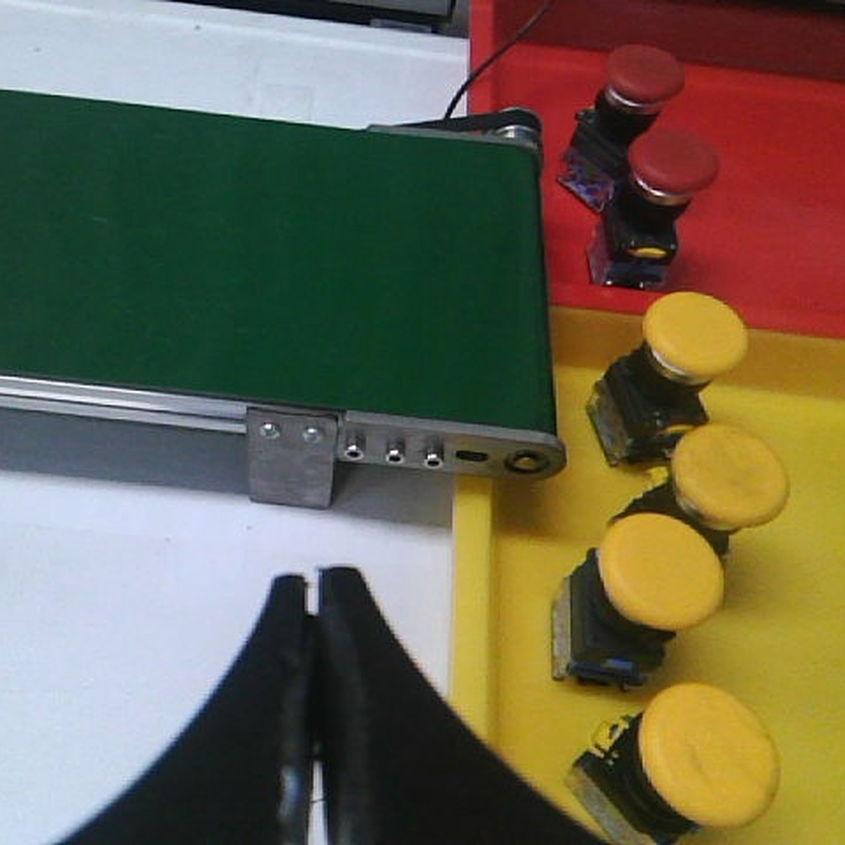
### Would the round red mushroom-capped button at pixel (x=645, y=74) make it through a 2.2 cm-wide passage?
No.

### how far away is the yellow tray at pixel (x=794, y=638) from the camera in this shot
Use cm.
Roughly 34.0 cm from the viewpoint.

